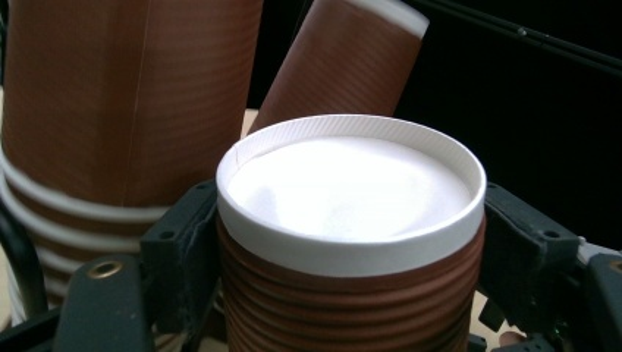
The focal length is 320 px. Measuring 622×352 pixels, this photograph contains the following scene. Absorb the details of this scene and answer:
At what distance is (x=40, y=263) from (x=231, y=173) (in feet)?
0.274

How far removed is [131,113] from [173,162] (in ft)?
0.067

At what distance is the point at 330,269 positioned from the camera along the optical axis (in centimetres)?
6.0

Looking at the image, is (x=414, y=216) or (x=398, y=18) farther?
(x=398, y=18)

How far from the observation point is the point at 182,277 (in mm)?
68

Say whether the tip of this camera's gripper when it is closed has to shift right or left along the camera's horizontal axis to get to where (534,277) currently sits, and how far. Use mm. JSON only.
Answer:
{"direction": "right", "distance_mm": 40}

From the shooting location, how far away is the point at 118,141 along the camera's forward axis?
0.319 ft

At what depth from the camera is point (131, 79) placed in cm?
9.2

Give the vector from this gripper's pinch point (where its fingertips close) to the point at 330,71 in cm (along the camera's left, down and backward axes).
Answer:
(-0.1, -6.3, -5.5)

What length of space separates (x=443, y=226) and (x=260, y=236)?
36 millimetres

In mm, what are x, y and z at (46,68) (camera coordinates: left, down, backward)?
(76, -31, -91)

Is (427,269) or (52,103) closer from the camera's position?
(427,269)

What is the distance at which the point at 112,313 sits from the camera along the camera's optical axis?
53 millimetres

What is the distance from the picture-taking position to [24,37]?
0.299ft

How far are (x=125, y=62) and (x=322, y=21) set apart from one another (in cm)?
10.9

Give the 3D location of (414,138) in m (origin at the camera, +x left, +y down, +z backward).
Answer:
(-0.032, -0.012, -0.098)

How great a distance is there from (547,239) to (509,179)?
1.171m

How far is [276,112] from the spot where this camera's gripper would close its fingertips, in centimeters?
8.7

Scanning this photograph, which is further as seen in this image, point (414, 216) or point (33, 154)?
point (33, 154)

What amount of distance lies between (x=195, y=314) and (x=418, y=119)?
126.0 cm

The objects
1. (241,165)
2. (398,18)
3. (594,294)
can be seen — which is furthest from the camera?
(398,18)

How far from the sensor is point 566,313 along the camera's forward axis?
69 mm

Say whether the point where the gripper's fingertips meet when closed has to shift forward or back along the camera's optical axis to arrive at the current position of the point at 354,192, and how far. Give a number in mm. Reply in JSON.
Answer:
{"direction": "back", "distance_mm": 32}

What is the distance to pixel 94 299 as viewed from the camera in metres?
0.056

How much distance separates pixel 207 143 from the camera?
0.103 m

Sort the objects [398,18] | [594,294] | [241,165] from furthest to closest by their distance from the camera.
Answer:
1. [398,18]
2. [241,165]
3. [594,294]

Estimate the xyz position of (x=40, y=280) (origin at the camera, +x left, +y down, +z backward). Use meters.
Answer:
(0.096, 0.037, -0.111)
